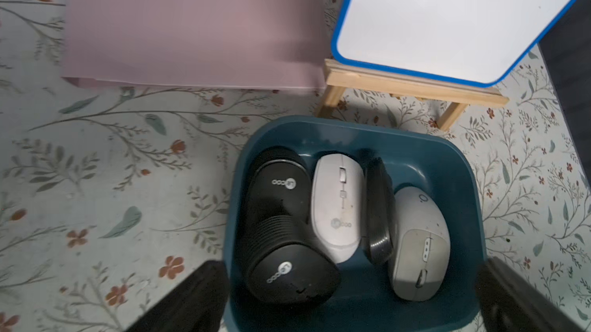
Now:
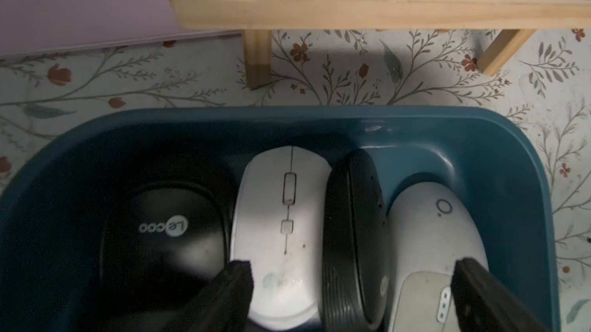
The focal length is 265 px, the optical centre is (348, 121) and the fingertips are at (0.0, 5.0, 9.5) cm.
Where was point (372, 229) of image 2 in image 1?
[389, 197]
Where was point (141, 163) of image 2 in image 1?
[272, 149]
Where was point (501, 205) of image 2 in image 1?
[453, 197]
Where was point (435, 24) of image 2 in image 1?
[422, 95]
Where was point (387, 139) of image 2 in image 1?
[391, 158]
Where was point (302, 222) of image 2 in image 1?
[350, 193]
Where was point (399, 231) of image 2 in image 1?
[399, 208]
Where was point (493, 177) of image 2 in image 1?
[449, 183]
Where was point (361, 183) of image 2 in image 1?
[383, 173]
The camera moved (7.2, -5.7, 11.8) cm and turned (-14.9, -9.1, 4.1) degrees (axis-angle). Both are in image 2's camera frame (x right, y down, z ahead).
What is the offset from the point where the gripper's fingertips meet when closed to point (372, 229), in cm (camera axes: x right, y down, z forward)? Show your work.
Match in image 1: (389, 197)
Lens distortion: small
Without the rotation = (389, 197) rotated by (14.9, 9.1, -4.1) degrees = (434, 123)
Shift in y = 123 - 229 = -106 px
Pixels from centre = 123 - 121 = 2 px
Depth = (focal length · move down - pixels from centre · move ahead) / shift = (265 · (-5.7) - 2 · 11.8) / (-106) = (-1510.5 - 23.6) / (-106) = -1534.1 / (-106) = 14.5 cm
Right of the camera ≈ 1.3 cm
Down from the camera ≈ 5.5 cm
From the fingertips = (right, down, depth) - fingertips = (1.3, 5.5, 14.5) - (0.0, 5.0, 9.5) = (1.3, 0.5, 5.0) cm
Between the fingers? no
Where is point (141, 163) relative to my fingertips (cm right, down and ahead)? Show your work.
Match in image 1: (272, 149)
Lens distortion: small
Without the rotation = (272, 149) rotated by (14.9, 9.1, -4.1) degrees = (316, 84)
Shift in x = 316 - 141 = 175 px
Pixels from centre = 316 - 348 = -32 px
Depth = (focal length · move right - pixels from centre · move ahead) / shift = (265 · 7.2 - (-32) · 11.8) / 175 = (1908 - (-377.6)) / 175 = 2285.6 / 175 = 13.1 cm
Right of the camera ≈ -10.2 cm
Down from the camera ≈ 1.9 cm
From the fingertips = (right, down, depth) - fingertips = (-10.2, 1.9, 13.1) - (0.0, 5.0, 9.5) = (-10.2, -3.1, 3.6) cm
Between the fingers? no
